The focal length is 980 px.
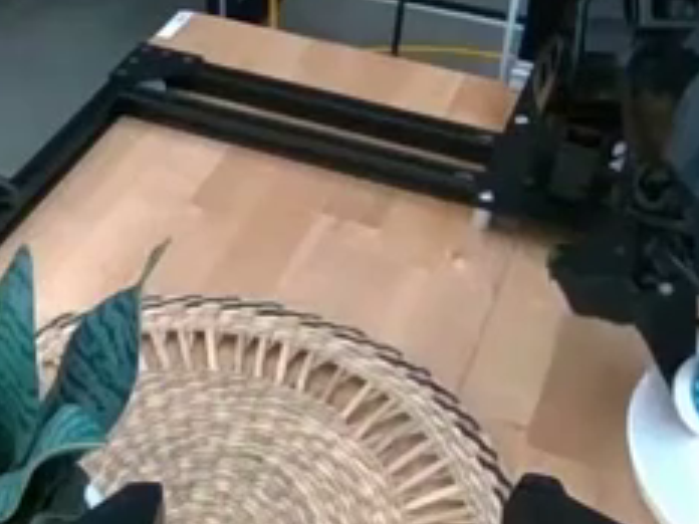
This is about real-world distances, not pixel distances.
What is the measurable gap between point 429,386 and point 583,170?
210 mm

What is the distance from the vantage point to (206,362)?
23.96 inches

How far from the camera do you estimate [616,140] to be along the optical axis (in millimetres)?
691

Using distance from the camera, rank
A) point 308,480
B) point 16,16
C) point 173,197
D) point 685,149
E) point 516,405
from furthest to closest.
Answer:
point 16,16, point 173,197, point 516,405, point 308,480, point 685,149

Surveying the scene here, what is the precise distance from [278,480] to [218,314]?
0.137 meters

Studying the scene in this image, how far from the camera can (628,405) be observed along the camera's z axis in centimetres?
60.9

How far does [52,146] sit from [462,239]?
32.2cm

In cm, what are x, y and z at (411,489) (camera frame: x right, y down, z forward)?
(3.4, 12.9, 54.6)

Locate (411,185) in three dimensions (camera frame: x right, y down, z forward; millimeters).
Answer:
(45, -57, 765)

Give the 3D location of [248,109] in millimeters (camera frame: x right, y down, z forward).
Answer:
(-86, -125, 823)

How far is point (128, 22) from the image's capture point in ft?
9.187

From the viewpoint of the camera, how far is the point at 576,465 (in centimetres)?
57.5

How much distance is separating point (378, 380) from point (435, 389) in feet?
0.115

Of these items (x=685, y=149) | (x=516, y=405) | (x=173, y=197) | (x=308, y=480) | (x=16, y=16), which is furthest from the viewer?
(x=16, y=16)

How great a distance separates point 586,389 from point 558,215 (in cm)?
15.8

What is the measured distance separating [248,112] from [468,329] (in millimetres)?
284

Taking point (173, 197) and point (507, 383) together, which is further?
point (173, 197)

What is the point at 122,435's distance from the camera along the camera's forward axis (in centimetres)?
56.0

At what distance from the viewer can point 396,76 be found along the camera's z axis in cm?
87.4

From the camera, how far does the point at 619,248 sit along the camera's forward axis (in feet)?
1.726

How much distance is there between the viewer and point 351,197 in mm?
755

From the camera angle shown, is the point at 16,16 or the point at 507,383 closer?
the point at 507,383

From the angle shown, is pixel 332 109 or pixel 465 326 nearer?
pixel 465 326
